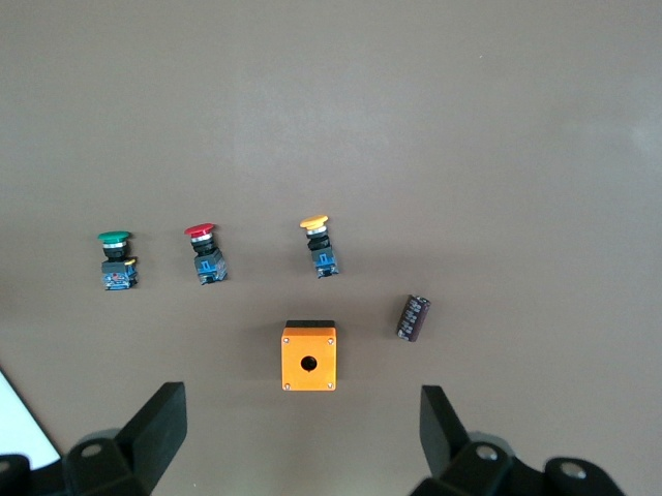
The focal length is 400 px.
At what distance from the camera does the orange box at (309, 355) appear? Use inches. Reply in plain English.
From the viewpoint of this photo, the orange box at (309, 355) is 21.0in away.
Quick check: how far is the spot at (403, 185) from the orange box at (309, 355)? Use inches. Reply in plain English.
The distance separating the spot at (403, 185) and the orange box at (309, 355) is roughly 10.5in.
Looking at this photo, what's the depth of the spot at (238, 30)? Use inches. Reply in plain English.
The camera sees the spot at (238, 30) at a depth of 20.4in.
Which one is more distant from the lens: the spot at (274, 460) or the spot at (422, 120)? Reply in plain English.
In this photo, of the spot at (274, 460) and the spot at (422, 120), the more distant one is the spot at (274, 460).
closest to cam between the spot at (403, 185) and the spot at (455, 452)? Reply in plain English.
Looking at the spot at (403, 185) and the spot at (455, 452), the camera sits closer to the spot at (455, 452).
